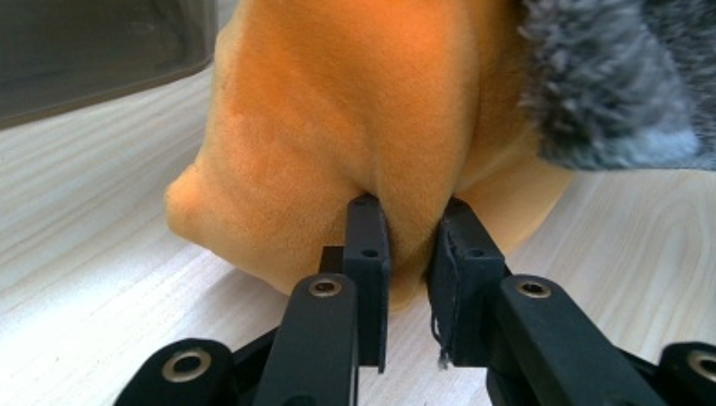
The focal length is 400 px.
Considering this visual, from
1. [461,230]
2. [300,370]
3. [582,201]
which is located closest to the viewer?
[300,370]

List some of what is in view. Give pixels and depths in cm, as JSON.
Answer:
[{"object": "orange cloth", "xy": [366, 124], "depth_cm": 9.4}]

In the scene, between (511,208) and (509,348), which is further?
(511,208)

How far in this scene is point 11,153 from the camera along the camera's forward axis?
17.4 cm

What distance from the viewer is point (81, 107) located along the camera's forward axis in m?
0.194

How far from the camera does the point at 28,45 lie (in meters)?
0.209

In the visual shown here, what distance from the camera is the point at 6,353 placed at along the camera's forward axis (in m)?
0.133

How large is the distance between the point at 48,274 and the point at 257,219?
0.319 ft

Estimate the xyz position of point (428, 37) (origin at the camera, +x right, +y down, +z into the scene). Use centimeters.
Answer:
(1.7, -4.0, 9.5)

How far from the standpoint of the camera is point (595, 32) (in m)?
0.070

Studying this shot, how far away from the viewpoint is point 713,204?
0.236m

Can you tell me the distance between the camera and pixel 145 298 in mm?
150

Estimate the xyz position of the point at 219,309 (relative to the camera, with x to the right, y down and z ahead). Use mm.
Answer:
(-52, 40, 152)

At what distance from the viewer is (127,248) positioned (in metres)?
0.159

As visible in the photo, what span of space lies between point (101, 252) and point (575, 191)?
0.233 meters

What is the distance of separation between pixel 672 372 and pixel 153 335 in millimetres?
149

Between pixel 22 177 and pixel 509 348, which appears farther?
pixel 22 177

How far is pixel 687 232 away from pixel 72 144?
321 mm
